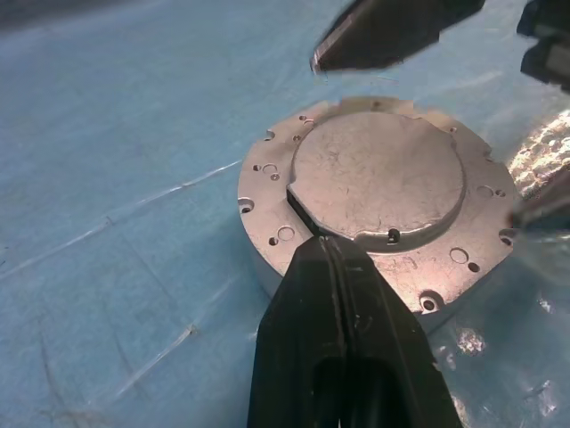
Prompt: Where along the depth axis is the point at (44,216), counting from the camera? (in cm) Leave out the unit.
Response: 16.6

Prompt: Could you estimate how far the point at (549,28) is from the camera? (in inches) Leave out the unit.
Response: 4.3

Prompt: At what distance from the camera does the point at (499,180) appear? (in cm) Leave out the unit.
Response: 12.2

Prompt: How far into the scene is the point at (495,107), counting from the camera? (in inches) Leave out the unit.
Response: 8.1

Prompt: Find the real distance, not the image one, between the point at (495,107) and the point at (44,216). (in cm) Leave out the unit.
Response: 25.3

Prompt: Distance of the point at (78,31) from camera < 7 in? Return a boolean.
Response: False

